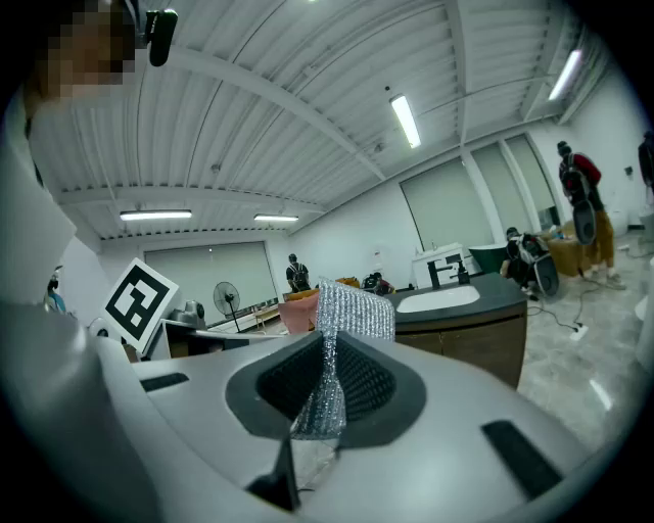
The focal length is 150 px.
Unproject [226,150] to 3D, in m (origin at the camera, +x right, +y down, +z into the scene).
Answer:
(-1.284, -1.365, 1.501)

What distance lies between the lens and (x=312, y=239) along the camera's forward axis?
488.6 centimetres

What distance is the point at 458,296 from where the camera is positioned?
628 millimetres

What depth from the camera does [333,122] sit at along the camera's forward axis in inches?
62.76

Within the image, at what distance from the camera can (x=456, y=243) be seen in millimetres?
2588

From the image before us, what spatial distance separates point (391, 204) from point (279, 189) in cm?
250.5

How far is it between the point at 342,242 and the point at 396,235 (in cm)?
146.4

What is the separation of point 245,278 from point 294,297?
3.267m

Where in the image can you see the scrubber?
[352, 311]

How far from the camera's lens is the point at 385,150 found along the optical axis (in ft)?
7.831

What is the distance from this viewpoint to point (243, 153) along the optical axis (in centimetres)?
166.7

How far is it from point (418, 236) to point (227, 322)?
5092 millimetres

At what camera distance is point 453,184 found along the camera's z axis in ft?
8.292

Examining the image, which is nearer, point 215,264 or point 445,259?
point 445,259

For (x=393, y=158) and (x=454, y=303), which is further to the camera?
(x=393, y=158)

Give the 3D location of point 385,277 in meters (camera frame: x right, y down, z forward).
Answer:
(1.386, 0.445, 3.598)

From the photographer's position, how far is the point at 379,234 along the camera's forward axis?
3603 mm

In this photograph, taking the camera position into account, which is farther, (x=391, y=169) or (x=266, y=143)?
(x=391, y=169)
